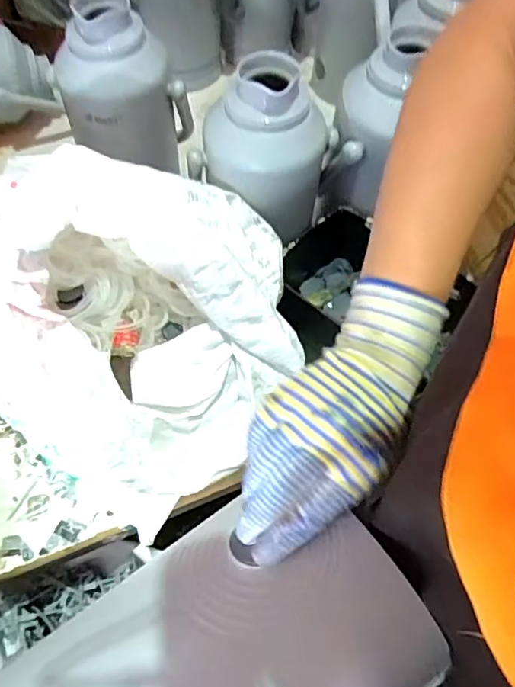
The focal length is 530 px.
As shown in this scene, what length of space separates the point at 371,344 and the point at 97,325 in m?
0.497

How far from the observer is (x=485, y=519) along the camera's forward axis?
0.182 meters

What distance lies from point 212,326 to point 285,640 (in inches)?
17.98

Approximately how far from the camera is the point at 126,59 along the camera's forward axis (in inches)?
29.36

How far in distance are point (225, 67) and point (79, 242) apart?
742 millimetres

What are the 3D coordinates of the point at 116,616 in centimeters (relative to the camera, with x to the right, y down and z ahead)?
(-8.9, 17.1, 31.2)

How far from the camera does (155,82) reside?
0.788 m

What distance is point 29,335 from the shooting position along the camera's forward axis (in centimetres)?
57.9

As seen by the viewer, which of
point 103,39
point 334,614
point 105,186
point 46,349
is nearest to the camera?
point 334,614

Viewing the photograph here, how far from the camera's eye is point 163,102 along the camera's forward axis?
80.5 centimetres

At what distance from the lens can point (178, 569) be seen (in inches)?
12.56

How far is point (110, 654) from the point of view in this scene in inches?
11.19

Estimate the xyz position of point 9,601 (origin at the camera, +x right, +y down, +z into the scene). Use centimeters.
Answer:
(-41.7, 43.4, 82.7)

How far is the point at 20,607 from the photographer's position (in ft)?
2.601

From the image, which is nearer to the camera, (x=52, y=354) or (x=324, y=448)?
(x=324, y=448)

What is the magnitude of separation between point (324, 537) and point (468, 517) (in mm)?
123

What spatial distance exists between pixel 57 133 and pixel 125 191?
57.2 centimetres

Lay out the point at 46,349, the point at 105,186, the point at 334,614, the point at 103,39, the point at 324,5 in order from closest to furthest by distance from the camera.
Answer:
1. the point at 334,614
2. the point at 46,349
3. the point at 105,186
4. the point at 103,39
5. the point at 324,5

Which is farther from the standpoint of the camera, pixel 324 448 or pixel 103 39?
pixel 103 39

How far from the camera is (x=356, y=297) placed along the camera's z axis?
0.360 metres

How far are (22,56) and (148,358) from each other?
0.717 meters

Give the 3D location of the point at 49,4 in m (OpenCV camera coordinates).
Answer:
(-0.586, -0.940, 1.541)

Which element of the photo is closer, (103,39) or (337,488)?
(337,488)
